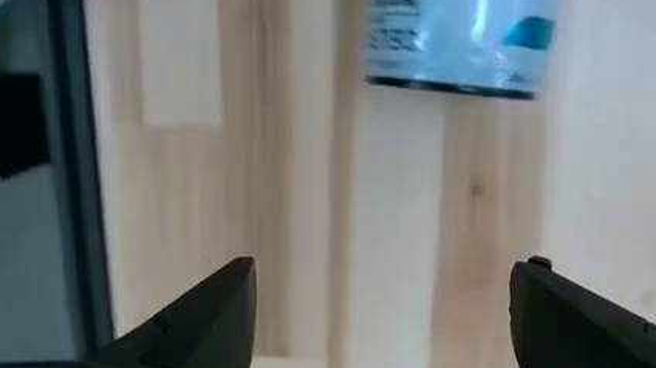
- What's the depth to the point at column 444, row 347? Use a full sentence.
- The range from the camera to the point at column 444, row 347 is 211 mm.
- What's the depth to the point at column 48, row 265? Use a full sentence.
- The range from the camera to the point at column 48, row 265 is 219 mm.
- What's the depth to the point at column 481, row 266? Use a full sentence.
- The range from the camera to the point at column 481, row 266 is 202 mm.
